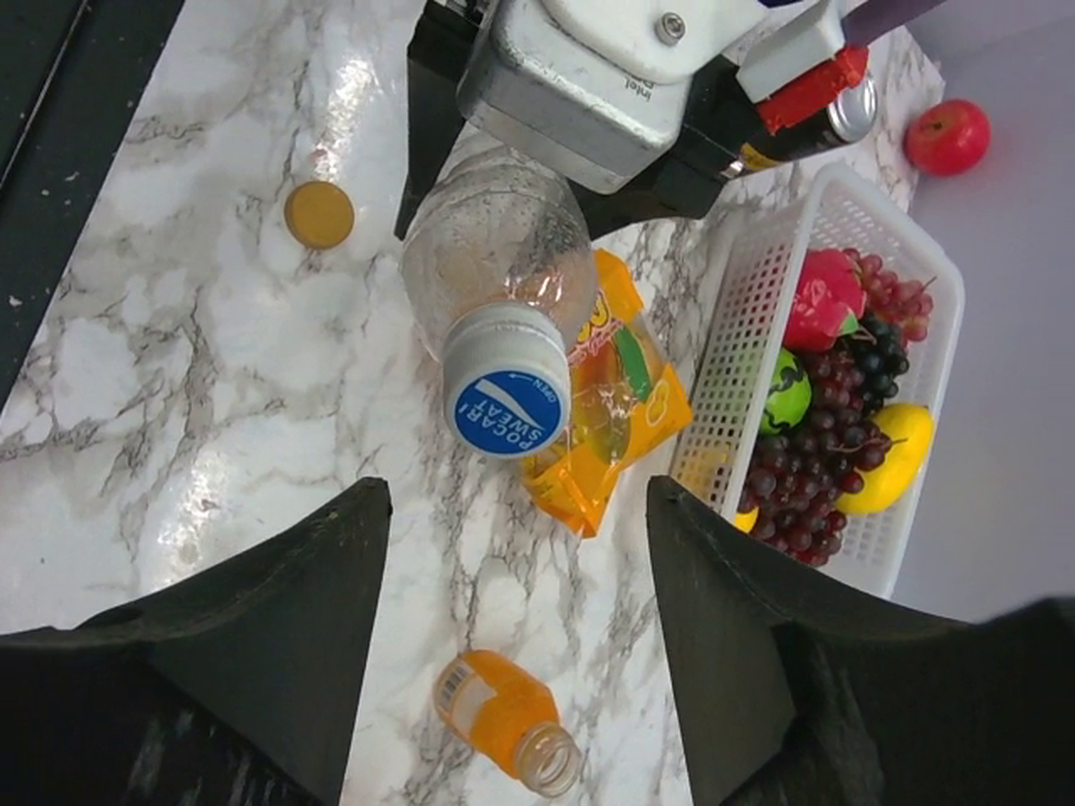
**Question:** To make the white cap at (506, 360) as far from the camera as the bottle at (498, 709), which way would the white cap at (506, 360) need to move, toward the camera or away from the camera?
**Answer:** away from the camera

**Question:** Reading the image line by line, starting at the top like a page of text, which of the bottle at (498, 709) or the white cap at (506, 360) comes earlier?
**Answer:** the white cap

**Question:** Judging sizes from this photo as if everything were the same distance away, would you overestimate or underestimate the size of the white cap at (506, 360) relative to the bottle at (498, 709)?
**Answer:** overestimate

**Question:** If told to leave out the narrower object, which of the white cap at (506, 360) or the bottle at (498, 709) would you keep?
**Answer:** the bottle

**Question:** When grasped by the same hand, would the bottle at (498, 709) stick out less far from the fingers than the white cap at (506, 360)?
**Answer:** no

